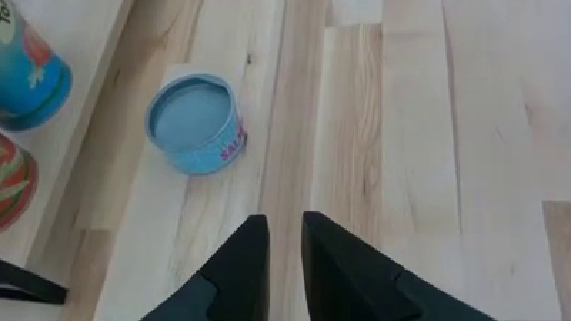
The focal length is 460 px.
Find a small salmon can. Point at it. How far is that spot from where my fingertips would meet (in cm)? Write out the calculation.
Where the fingertips would meet: at (282, 234), depth ≈ 11.0 cm
Small salmon can: at (196, 131), depth ≈ 32.1 cm
Forward = object depth - fingertip depth = 32.1 - 11.0 = 21.1 cm
Right of the fingertips ≈ -4.0 cm
Down from the fingertips ≈ -3.4 cm
Straight-line distance = √(forward² + right² + down²) = √(21.1² + (-4.0)² + (-3.4)²) = 21.7 cm
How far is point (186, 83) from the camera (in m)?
0.336
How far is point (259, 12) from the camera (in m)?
0.401
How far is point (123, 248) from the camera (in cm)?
31.7
